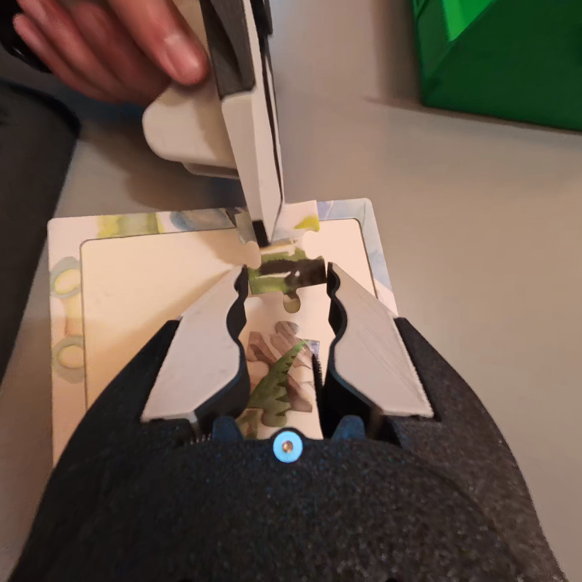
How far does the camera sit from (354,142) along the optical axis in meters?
0.201

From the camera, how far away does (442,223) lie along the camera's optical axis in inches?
7.91

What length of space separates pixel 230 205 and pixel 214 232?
0.023m

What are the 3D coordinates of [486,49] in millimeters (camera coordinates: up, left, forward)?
(168, -136, 170)

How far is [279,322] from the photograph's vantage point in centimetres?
16.3

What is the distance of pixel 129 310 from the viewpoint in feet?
0.486

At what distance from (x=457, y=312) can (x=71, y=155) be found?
0.954ft

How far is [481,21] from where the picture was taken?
0.153 metres

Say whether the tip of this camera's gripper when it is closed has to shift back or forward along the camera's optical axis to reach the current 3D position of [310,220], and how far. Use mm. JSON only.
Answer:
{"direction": "back", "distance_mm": 21}

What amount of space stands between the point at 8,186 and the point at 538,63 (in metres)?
0.356

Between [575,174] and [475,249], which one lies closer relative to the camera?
[475,249]

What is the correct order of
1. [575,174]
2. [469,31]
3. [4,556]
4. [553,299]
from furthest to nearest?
[575,174] > [553,299] > [469,31] > [4,556]

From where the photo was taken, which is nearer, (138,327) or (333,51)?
(138,327)

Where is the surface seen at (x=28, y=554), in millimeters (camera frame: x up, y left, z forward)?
(-45, 45, 42)

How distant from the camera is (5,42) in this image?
118 millimetres

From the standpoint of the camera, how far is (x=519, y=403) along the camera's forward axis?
7.18 inches

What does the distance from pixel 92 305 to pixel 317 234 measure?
0.150m

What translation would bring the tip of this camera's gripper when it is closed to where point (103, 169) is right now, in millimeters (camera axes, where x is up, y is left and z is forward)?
(65, 123, 9)

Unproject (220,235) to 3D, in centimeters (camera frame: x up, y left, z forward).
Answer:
(3.8, 4.8, 16.7)

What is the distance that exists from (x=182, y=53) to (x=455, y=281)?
215 millimetres

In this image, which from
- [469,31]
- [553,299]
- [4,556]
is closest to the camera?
[4,556]

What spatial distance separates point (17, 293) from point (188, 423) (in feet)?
0.486

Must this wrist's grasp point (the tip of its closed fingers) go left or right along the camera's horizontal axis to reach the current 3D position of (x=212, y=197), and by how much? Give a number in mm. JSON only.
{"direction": "left", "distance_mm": 54}

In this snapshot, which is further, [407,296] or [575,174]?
[575,174]

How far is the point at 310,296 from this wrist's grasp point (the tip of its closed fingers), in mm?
30

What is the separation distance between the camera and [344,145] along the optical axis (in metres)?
0.199

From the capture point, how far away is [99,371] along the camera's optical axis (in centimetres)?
13.9
